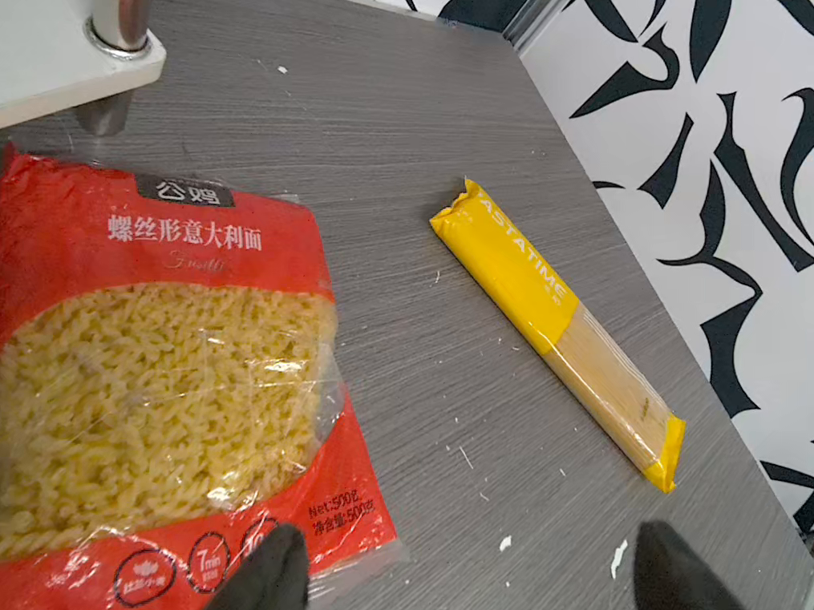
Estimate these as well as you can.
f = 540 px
Along the gripper's forward direction, how far do the fingertips have left to the yellow spaghetti pack located at [536, 299]? Roughly is fine.
=> About 34 centimeters
What distance is the red short-pasta bag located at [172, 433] from the robot's fingertips? Roughly is fine.
=> About 20 centimeters
Sideways distance, fingertips to the yellow spaghetti pack located at [536, 299]? Roughly is fine.
=> 7 centimeters to the right
